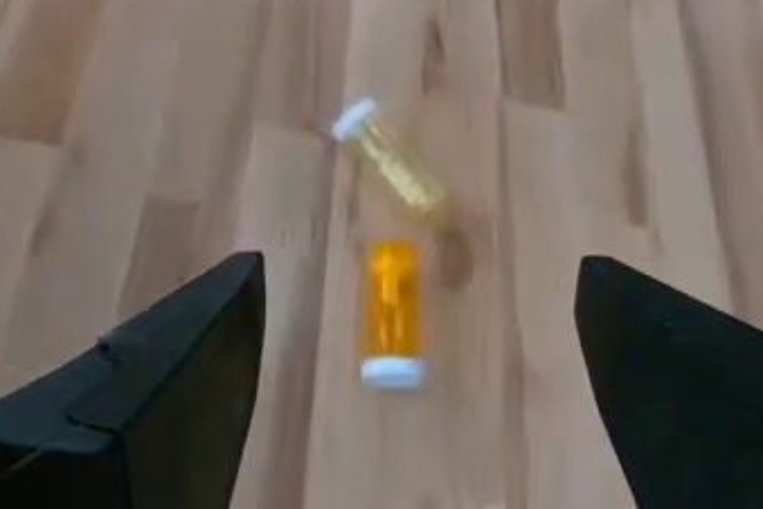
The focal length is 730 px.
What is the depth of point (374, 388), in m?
0.329
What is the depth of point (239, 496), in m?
0.296
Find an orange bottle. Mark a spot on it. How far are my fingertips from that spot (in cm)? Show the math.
Where the fingertips would meet: at (436, 291), depth: about 11.0 cm
Orange bottle: at (388, 311), depth: about 33.0 cm
Forward = object depth - fingertip depth = 33.0 - 11.0 = 22.0 cm
Right of the fingertips: about -0.2 cm
Down from the fingertips: about 4.8 cm
Total distance = sqrt(forward^2 + right^2 + down^2) = sqrt(22.0^2 + (-0.2)^2 + 4.8^2) = 22.5 cm
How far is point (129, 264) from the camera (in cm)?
32.7
